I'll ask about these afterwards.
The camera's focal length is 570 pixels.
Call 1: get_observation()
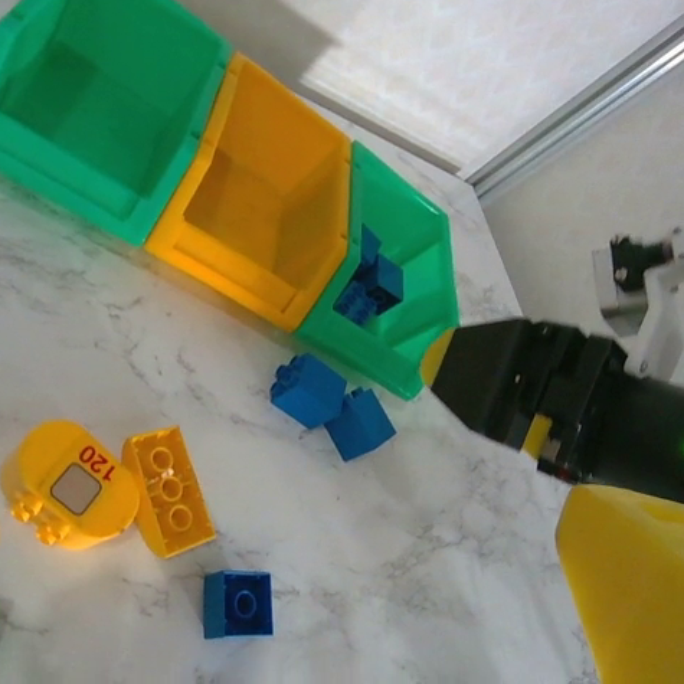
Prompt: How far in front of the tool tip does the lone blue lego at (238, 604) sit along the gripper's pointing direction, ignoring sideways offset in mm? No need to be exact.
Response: 120 millimeters.

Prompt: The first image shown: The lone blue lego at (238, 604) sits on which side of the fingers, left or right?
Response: Left.

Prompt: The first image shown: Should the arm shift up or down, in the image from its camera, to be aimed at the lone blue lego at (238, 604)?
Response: Down.

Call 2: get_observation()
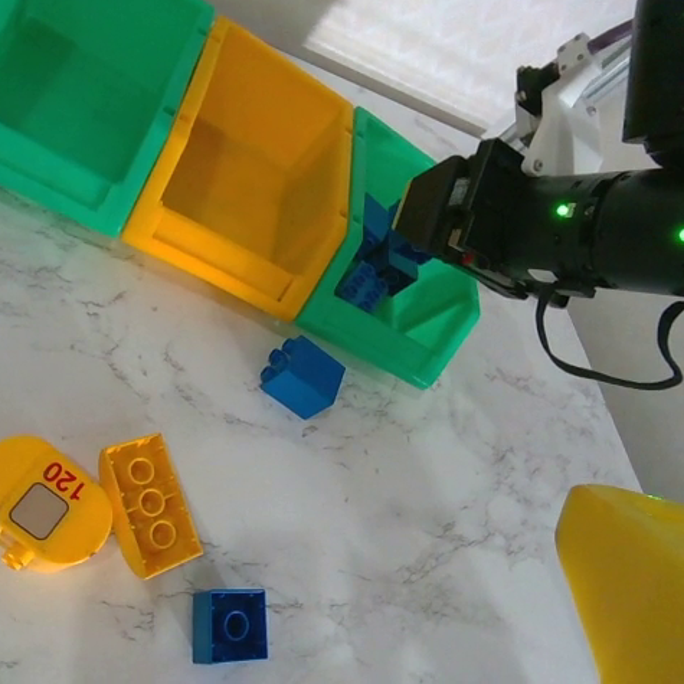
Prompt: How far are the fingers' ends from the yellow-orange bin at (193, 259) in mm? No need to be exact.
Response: 257 millimeters.

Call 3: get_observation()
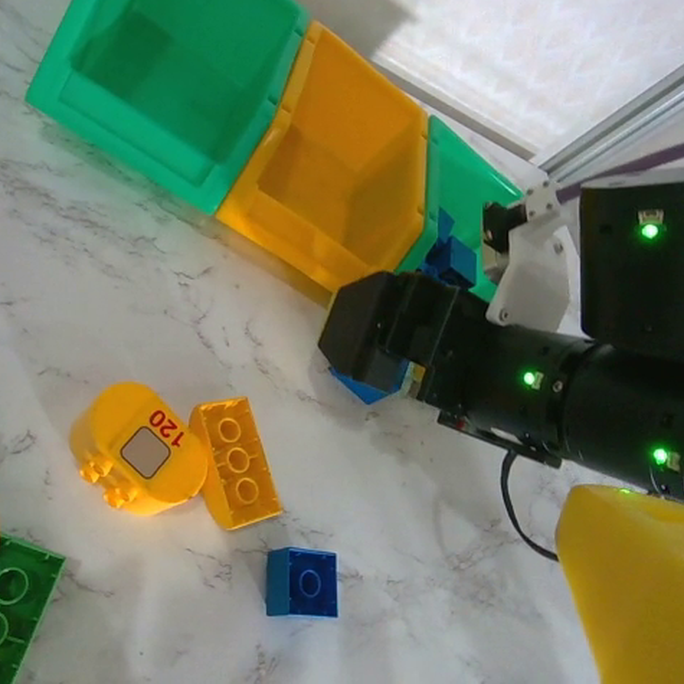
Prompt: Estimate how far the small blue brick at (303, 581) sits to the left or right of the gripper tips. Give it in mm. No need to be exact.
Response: 14 millimeters to the right.

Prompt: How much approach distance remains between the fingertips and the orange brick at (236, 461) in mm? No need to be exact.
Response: 157 millimeters.

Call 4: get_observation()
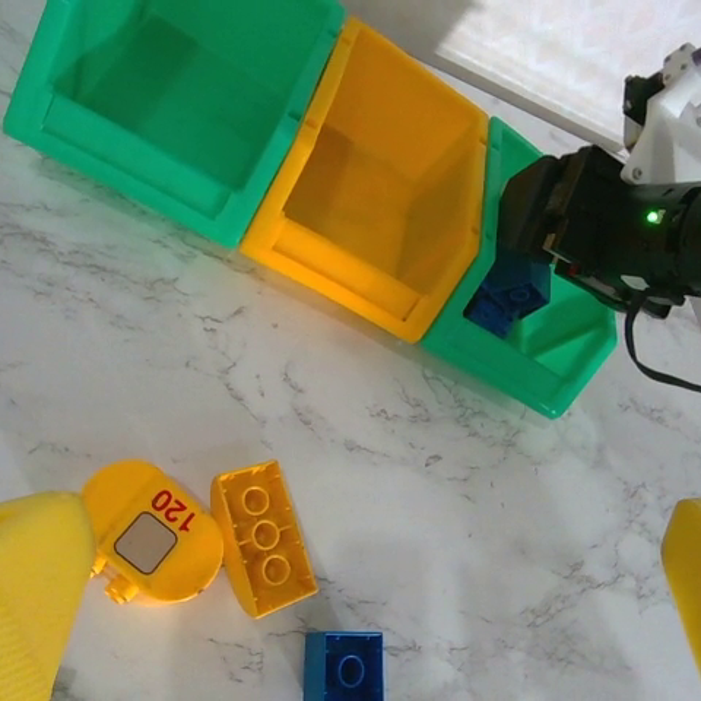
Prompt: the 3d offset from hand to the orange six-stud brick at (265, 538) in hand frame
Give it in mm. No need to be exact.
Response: 53 millimeters to the left / 134 millimeters down / 117 millimeters forward.

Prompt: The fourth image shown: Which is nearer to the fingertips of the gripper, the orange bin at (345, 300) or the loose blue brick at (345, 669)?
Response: The loose blue brick.

